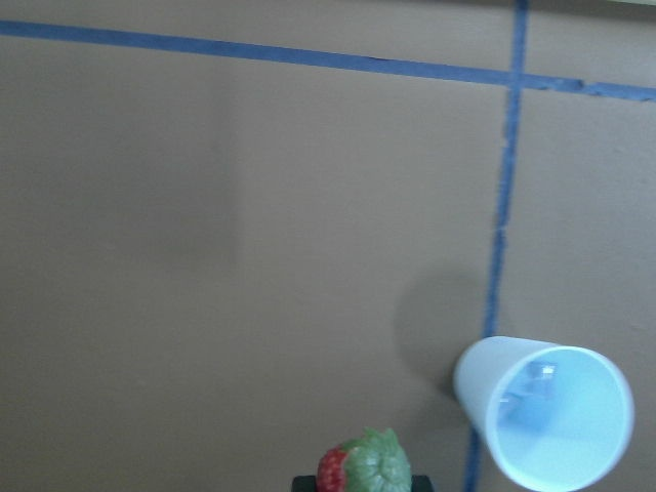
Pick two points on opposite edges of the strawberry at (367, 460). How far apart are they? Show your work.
Real span ≈ 2.9 cm
Edges: (320, 460), (408, 460)
Span in pixels = 408 - 320 = 88 px
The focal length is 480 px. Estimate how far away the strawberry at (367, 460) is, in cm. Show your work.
Distance from the camera = focal length * real span / span in pixels = 480 * 2.9 / 88 = 15.8 cm
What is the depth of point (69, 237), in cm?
30.8
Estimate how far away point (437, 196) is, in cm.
32.4
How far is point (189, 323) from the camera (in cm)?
31.3
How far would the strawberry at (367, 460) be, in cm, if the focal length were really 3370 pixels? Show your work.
Distance from the camera = focal length * real span / span in pixels = 3370 * 2.9 / 88 = 111.1 cm
